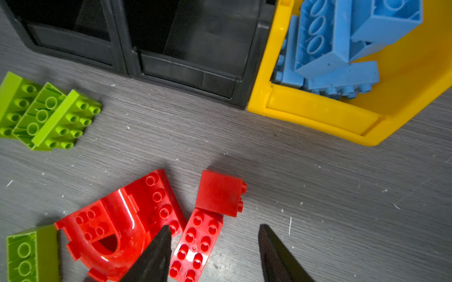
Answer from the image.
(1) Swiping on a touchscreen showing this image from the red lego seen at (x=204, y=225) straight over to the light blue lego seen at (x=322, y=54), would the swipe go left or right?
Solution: right
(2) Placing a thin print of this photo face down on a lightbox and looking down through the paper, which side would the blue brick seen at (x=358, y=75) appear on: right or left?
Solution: left
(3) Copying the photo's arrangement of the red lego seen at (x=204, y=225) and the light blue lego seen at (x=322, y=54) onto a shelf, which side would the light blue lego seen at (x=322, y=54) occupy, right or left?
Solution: right
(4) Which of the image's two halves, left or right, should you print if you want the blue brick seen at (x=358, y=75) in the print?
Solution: right
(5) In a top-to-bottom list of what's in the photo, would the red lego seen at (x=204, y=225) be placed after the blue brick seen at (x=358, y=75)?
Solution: yes
